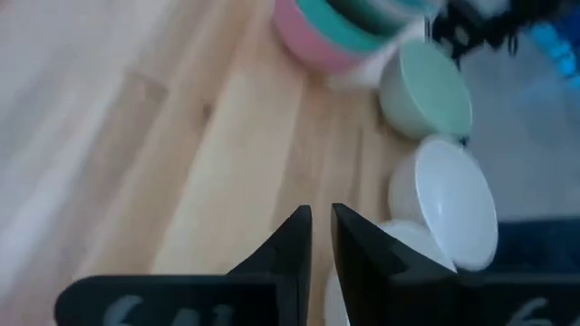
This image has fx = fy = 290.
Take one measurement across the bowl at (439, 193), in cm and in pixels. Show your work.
True size: about 14.6 cm
Opposite edges: (401, 162), (497, 235)
Apparent size = sqrt((497 - 401)^2 + (235 - 162)^2) = 121 px
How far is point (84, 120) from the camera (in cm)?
22.7
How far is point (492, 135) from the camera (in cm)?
213.3
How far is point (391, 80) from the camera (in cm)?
37.1
